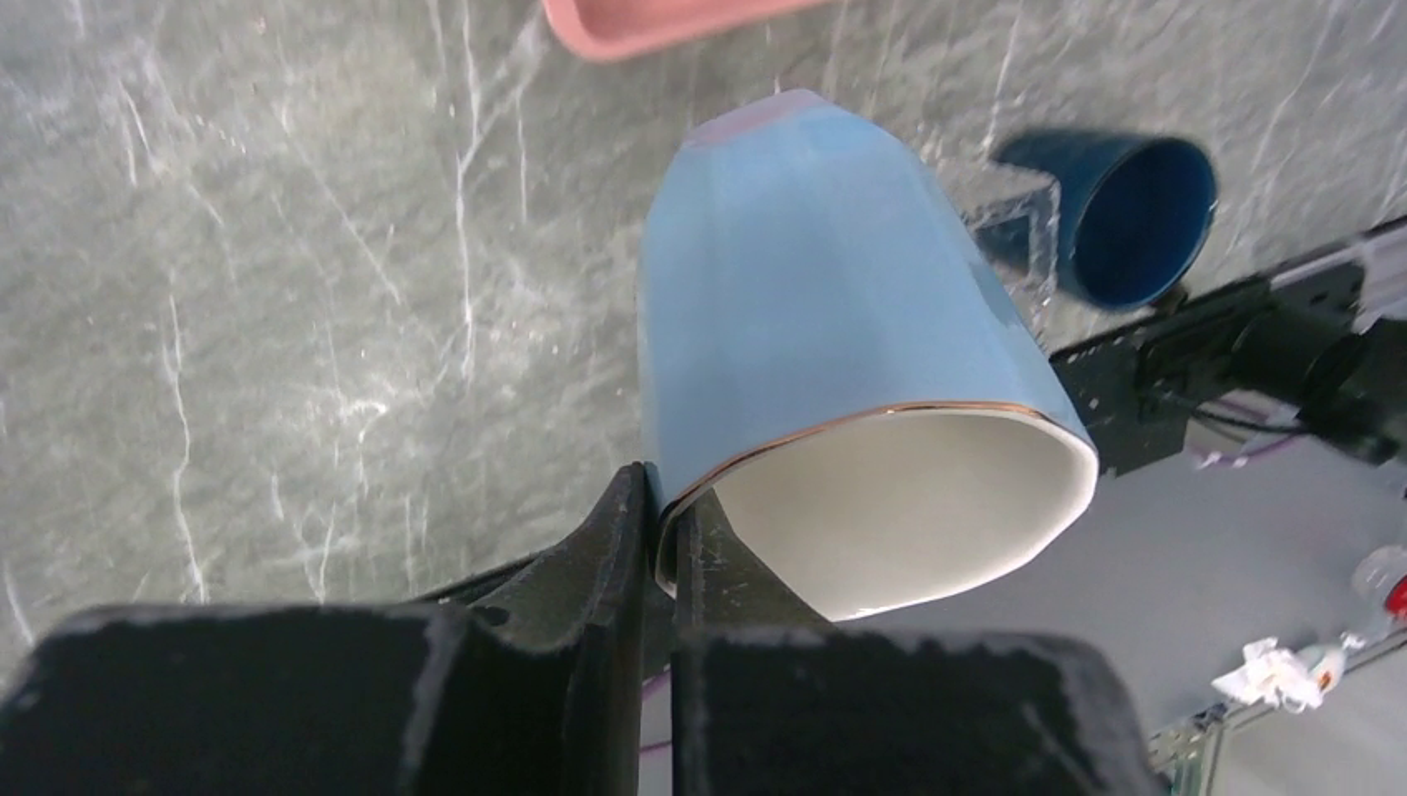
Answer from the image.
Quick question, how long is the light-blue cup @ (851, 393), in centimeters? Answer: I'd guess 11.1 cm.
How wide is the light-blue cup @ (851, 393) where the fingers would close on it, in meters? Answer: The light-blue cup @ (851, 393): about 0.070 m.
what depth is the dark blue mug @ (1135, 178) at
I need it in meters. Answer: Approximately 0.388 m.
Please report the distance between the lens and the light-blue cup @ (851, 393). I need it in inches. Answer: Approximately 4.2 in.
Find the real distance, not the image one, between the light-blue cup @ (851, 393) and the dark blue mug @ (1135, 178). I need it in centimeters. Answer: Estimated: 37.4 cm.
